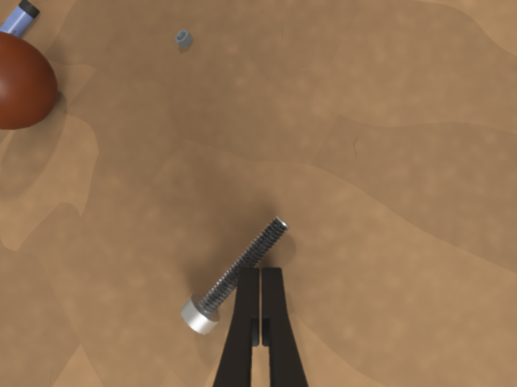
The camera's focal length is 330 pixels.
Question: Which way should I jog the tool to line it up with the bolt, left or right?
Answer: left

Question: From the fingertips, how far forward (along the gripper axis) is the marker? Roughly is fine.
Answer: 24 centimeters

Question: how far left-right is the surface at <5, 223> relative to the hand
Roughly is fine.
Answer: 18 centimeters left

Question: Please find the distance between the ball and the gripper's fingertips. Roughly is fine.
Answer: 21 centimeters

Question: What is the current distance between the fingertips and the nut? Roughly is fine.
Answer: 16 centimeters

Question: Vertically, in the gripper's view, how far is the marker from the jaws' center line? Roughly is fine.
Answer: 15 centimeters up

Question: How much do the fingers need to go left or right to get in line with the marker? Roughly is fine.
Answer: 24 centimeters left

